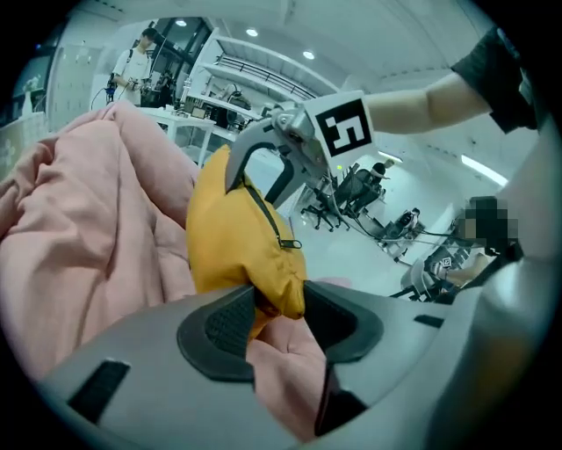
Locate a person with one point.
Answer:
[132, 62]

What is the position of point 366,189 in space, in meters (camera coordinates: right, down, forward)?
(1.255, -0.445, 1.656)

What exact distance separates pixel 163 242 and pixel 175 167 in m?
0.19

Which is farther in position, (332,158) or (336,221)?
(336,221)

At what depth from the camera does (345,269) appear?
5.343 feet

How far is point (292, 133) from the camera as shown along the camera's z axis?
5.88 inches

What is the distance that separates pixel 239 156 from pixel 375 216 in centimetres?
526.7

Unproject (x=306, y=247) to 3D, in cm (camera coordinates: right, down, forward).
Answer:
(34.5, 32.5, 156.6)

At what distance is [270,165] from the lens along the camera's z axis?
3.524 feet

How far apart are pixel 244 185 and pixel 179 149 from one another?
292mm

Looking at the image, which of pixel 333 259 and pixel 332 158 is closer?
pixel 332 158

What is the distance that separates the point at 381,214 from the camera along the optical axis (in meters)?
3.91

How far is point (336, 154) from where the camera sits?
0.15 m

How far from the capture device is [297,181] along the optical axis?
214mm

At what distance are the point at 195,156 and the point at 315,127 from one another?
2.23m

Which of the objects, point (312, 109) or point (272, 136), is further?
point (272, 136)

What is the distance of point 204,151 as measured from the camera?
59.18 inches

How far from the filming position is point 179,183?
30.1 cm
